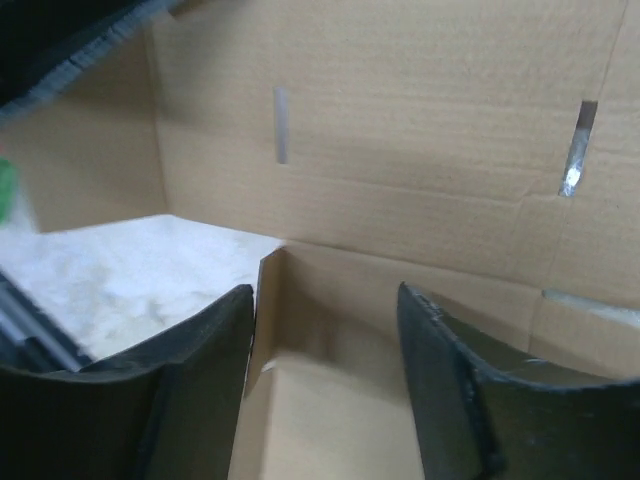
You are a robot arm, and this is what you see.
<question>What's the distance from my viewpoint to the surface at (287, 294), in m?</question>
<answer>0.199 m</answer>
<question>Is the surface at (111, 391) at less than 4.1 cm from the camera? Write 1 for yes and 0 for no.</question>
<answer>0</answer>
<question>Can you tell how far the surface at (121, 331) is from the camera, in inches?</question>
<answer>11.5 in</answer>
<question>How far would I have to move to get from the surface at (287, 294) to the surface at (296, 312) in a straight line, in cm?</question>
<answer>1.0 cm</answer>
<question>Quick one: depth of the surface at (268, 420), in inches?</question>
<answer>8.3 in</answer>
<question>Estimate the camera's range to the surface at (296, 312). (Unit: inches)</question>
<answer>7.8 in</answer>
